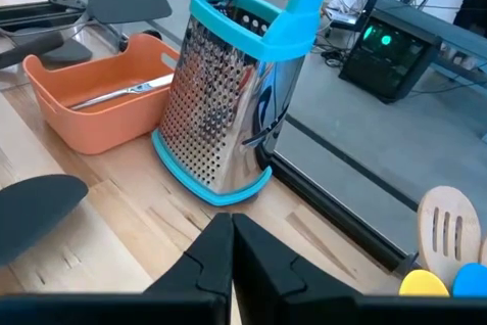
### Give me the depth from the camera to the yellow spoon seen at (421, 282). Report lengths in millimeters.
Looks like 266 mm.

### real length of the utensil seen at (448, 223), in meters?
Roughly 0.089 m.

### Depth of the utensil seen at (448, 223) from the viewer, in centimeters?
The utensil seen at (448, 223) sits about 29.7 cm away.

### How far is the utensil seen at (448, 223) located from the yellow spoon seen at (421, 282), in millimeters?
Somewhere around 70 mm.

